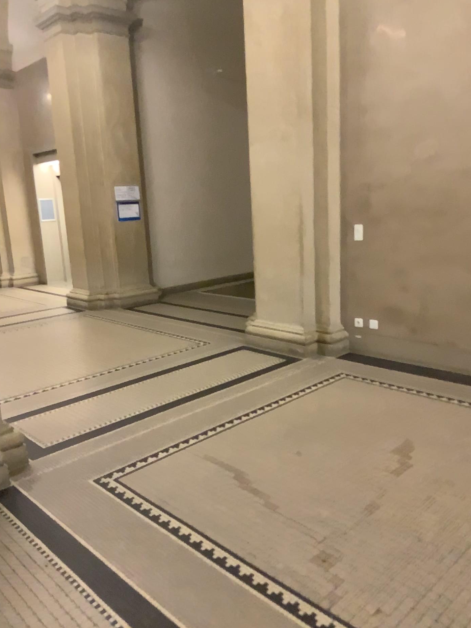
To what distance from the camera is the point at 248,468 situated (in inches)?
119

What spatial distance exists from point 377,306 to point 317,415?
1.67 meters

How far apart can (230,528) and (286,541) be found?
0.89ft

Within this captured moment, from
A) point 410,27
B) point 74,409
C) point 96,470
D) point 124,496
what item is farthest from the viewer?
point 410,27

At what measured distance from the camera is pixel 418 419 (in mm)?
3564

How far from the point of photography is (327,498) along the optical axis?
269 centimetres

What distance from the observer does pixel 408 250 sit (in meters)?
4.64

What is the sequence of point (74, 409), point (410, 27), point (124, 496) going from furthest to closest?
point (410, 27)
point (74, 409)
point (124, 496)

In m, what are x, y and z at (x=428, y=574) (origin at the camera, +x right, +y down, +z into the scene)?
(0.76, 1.03, 2.14)

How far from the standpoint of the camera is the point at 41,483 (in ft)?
9.77

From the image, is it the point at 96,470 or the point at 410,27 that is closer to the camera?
the point at 96,470

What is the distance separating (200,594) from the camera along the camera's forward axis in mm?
2081

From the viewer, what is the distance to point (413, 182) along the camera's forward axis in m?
4.48

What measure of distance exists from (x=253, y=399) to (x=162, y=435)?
0.84 metres

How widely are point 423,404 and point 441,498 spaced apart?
123cm

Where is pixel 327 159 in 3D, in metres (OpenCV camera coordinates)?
(0.83, -1.41, 4.83)

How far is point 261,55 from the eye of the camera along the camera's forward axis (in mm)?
4770

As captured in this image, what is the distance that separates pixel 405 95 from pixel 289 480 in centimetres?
329

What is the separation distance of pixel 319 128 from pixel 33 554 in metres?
4.04

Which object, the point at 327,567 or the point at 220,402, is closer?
the point at 327,567

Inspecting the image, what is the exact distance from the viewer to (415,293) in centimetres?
467

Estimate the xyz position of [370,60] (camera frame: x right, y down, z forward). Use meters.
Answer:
(1.16, -2.18, 4.55)
